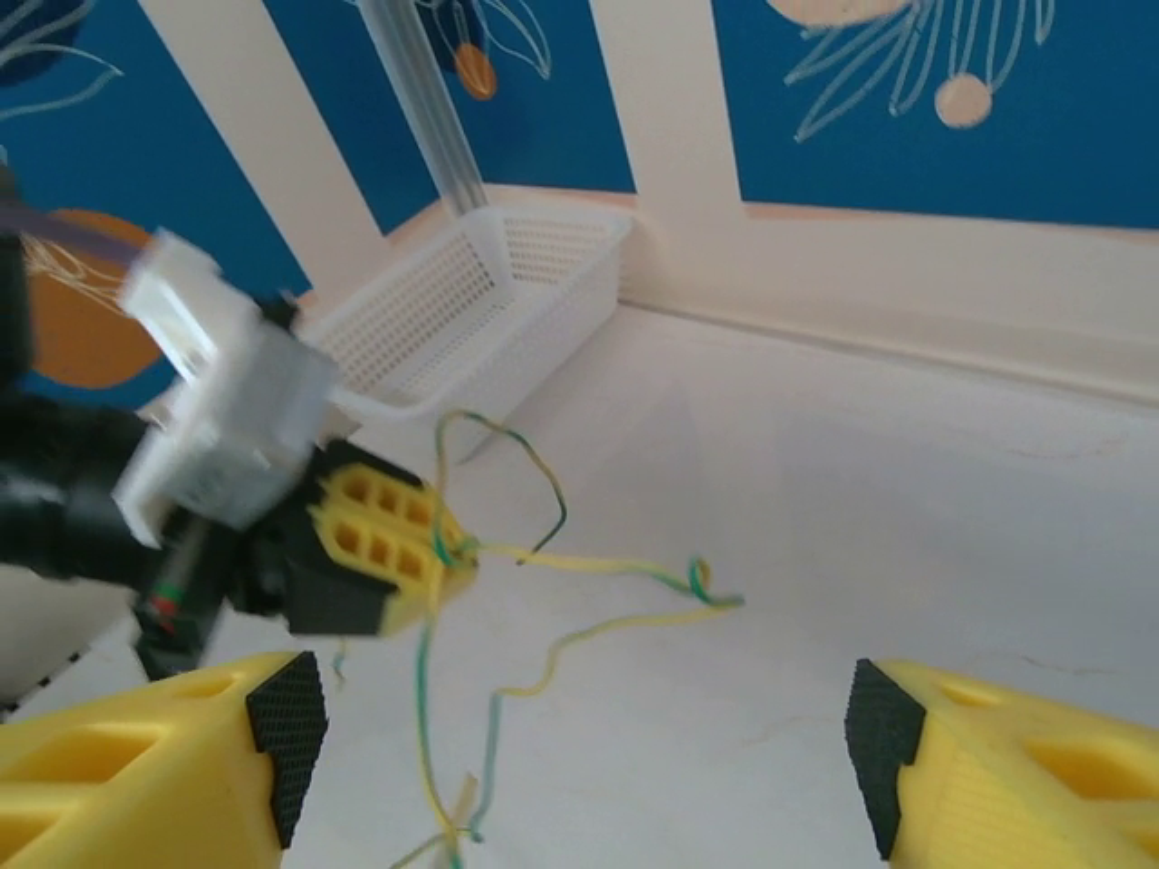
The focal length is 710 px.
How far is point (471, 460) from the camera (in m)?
0.694
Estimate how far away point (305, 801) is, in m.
0.477
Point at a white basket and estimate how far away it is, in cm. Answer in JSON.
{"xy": [468, 324], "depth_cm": 88.8}
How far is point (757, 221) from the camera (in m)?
0.661
